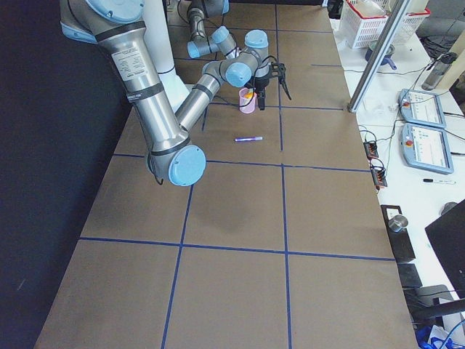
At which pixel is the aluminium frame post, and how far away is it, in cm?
(372, 72), 123.2 cm
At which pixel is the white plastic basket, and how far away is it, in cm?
(362, 22), 180.5 cm
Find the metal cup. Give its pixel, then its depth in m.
(398, 222), 1.089 m
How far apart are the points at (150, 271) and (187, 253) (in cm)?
14.3
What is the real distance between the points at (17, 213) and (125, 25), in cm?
67.6
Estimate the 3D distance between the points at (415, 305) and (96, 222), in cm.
125.4
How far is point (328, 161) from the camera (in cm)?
125.6
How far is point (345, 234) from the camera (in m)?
1.048
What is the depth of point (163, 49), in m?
1.187
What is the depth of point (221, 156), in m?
1.267
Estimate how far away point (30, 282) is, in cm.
93.3
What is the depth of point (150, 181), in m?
1.191
